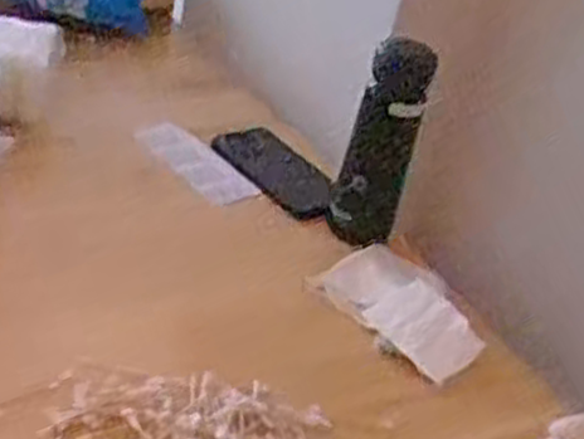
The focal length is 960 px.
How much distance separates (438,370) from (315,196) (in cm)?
23.8

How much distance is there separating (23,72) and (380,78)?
1.175ft

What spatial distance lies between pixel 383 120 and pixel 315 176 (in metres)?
0.13

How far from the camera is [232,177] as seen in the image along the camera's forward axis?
926 millimetres

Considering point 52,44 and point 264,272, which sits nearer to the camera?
point 264,272

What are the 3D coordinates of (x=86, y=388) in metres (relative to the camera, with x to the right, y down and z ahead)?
(-0.145, 0.119, 0.664)

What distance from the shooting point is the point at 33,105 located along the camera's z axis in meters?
0.93

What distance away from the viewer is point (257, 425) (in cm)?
66.6

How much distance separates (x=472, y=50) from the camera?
864mm

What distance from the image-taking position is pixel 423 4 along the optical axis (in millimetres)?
908

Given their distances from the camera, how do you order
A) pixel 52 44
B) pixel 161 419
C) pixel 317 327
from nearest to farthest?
pixel 161 419
pixel 317 327
pixel 52 44

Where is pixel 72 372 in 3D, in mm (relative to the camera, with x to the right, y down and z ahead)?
(-159, 111, 683)

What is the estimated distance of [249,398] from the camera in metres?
0.68

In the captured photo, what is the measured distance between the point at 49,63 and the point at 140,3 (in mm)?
248

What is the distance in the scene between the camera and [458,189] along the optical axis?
0.91m

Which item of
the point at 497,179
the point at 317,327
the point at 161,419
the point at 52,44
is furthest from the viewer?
the point at 52,44

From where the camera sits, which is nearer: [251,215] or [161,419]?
[161,419]

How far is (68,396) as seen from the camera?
2.148ft

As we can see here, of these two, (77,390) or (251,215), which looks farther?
(251,215)

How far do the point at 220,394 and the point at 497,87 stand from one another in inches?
14.47

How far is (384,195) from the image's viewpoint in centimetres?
85.2

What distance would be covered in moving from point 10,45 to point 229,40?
0.34 meters

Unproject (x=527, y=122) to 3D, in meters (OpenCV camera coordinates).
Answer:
(0.196, -0.080, 0.815)
